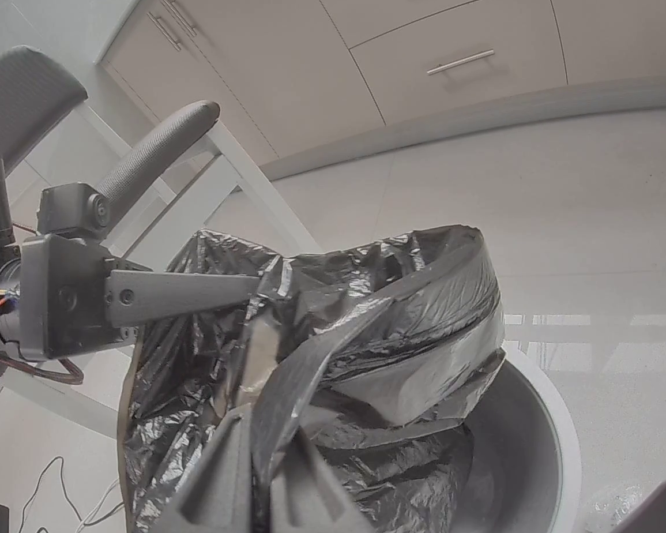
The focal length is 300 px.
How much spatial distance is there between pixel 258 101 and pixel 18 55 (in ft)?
2.087

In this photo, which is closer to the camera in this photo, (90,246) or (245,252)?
(90,246)

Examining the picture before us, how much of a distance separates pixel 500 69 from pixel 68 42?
1.330 m

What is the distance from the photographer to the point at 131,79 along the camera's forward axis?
77.4 centimetres

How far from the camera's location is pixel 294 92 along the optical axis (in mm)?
740

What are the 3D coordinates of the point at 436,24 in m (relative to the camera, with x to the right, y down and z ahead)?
(0.245, -0.491, 0.518)

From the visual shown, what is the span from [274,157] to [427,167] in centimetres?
49.7

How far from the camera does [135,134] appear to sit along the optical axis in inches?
34.78

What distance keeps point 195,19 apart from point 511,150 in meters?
0.870

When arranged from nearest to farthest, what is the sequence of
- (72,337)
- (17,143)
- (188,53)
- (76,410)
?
1. (72,337)
2. (76,410)
3. (17,143)
4. (188,53)

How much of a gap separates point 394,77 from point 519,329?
590 mm

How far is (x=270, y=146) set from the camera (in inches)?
36.35

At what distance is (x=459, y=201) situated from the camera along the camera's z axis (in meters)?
0.641

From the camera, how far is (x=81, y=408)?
22.3 cm

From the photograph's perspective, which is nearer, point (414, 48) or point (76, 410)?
point (76, 410)

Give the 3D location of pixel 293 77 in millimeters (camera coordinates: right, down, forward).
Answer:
(-82, -499, 699)

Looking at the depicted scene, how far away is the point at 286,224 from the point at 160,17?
786 mm

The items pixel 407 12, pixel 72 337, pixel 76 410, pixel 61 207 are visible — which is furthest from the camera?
pixel 407 12

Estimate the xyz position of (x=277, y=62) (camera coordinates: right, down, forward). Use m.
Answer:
(-0.119, -0.531, 0.671)

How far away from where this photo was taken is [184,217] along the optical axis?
0.283 meters

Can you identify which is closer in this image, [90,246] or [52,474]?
[90,246]

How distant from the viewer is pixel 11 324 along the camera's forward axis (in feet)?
0.304

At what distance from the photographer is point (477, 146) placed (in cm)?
72.5
